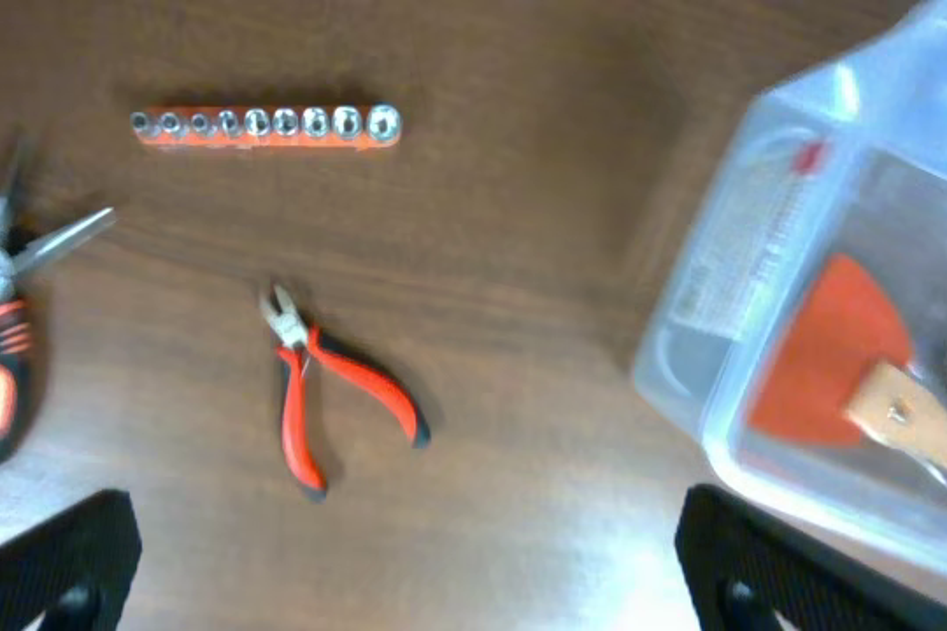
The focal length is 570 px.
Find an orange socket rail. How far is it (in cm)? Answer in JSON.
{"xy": [311, 125], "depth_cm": 25.9}
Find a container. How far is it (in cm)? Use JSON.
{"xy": [844, 172], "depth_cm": 18.7}
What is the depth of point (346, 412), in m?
0.29
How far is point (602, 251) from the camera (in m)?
0.29
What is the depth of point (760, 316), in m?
0.20
